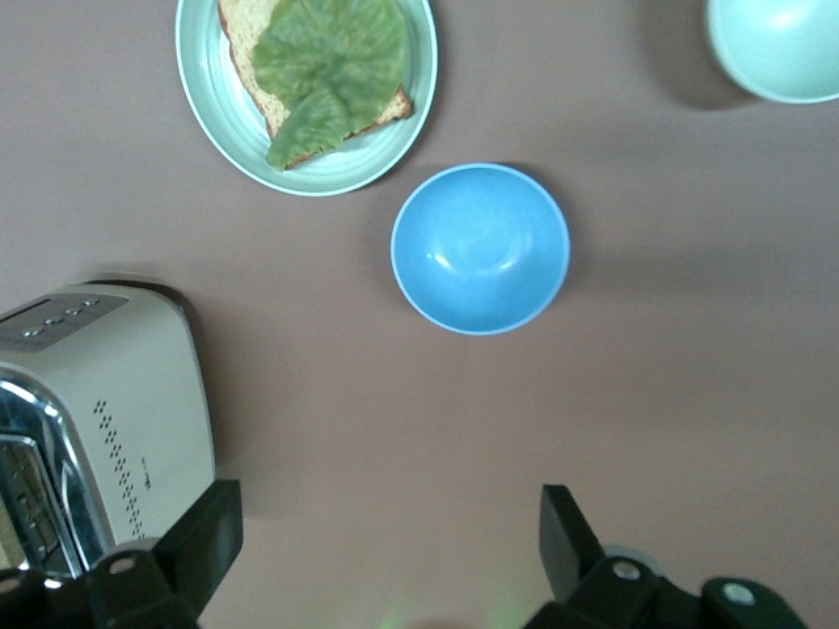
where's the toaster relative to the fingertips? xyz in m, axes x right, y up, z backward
-0.228, -0.027, -0.215

